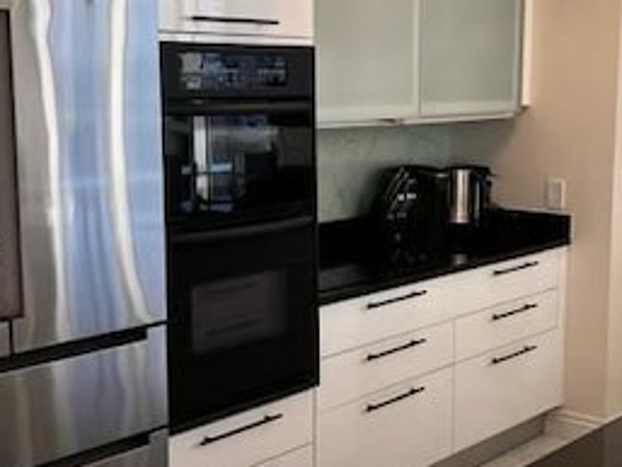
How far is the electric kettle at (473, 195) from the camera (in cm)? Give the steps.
Edges: (469, 164), (469, 227)
Real size ~ 25.8 cm
Size in pixels = 227 - 164 = 63 px
Focal length ~ 1150 px
Depth = focal length * real size / size in pixels = 1150 * 25.8 / 63 = 471.0 cm
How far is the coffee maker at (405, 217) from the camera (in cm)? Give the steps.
Edges: (409, 164), (409, 268)
Real size ~ 40.2 cm
Size in pixels = 268 - 164 = 104 px
Depth = focal length * real size / size in pixels = 1150 * 40.2 / 104 = 444.5 cm
